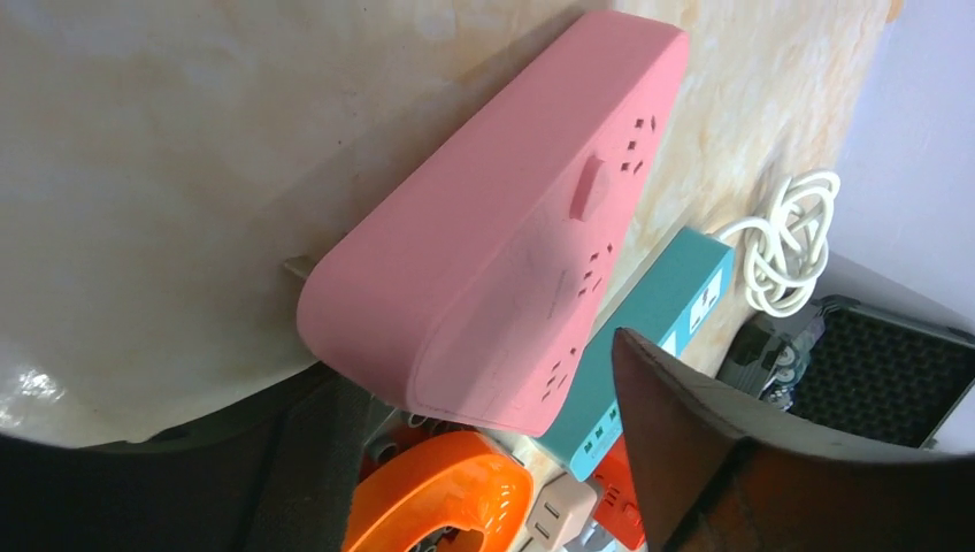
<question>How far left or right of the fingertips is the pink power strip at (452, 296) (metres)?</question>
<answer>left 0.008</answer>
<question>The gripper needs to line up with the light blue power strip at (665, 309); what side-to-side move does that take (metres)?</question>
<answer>right 0.093</answer>
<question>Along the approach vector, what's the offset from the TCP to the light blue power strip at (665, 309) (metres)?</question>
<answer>0.081</answer>
